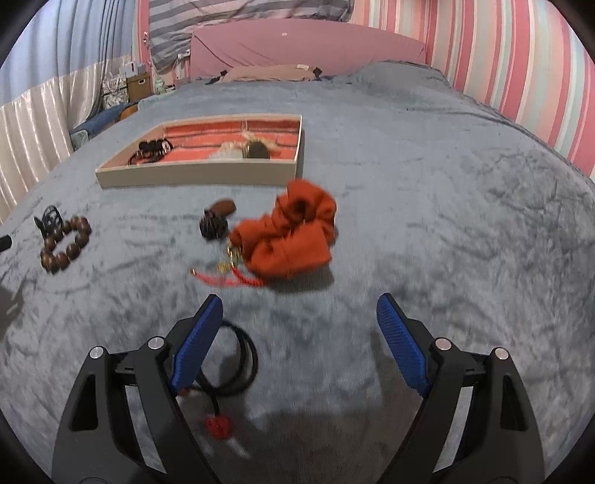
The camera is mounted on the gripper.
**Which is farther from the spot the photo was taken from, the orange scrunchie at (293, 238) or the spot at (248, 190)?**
The spot at (248, 190)

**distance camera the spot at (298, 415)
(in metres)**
0.107 metres

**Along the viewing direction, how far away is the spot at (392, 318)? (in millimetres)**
93 millimetres

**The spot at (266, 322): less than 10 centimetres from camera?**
No

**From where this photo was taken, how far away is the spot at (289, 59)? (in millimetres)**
1405 millimetres

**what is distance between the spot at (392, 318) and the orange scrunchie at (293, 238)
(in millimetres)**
84 millimetres

